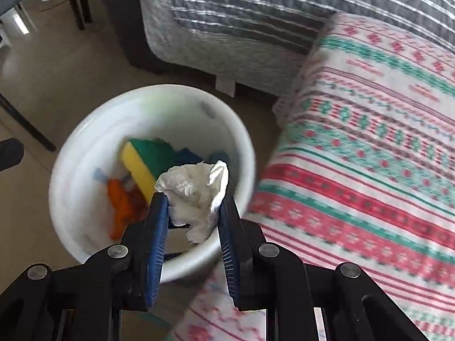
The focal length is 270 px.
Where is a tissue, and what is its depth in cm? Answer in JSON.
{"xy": [195, 188], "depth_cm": 11.7}
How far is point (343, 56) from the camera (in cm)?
23.0
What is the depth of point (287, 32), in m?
0.362
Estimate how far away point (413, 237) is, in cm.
13.0
